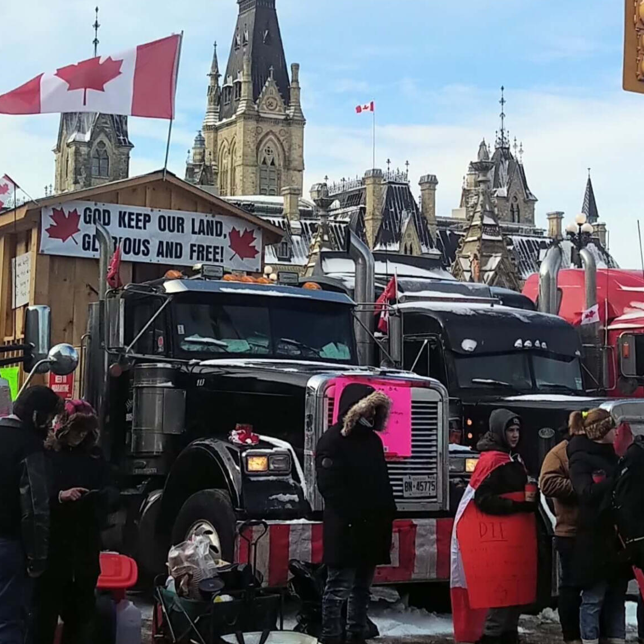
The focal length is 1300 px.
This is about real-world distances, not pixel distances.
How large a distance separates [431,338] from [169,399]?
12.5 feet

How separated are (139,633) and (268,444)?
5.26ft

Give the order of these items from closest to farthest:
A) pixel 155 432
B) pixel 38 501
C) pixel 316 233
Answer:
pixel 38 501, pixel 155 432, pixel 316 233

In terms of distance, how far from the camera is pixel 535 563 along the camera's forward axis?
869 centimetres

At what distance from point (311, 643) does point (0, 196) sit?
36.4 ft

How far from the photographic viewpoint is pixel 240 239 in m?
16.5

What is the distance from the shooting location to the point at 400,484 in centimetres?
995

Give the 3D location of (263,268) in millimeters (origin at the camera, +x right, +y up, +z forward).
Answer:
(-653, 596, 14591)

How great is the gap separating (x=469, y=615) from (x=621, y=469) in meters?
1.44

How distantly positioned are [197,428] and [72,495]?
3364mm

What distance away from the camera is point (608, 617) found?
8.45 m

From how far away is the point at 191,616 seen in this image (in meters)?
7.71

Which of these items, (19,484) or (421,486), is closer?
(19,484)

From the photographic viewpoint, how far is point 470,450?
37.5 ft

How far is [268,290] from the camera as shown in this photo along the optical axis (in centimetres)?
1147

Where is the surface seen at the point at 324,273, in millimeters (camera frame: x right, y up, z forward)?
(27, 547, 14640)

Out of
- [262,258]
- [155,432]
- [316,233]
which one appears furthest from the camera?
[316,233]

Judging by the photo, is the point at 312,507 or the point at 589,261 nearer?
the point at 312,507

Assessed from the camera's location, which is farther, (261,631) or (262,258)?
(262,258)

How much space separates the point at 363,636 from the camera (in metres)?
8.26

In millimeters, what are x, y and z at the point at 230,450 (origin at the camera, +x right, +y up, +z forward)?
(-663, -928, 9413)

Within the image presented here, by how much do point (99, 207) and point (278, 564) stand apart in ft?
23.5

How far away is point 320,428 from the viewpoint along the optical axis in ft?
31.4
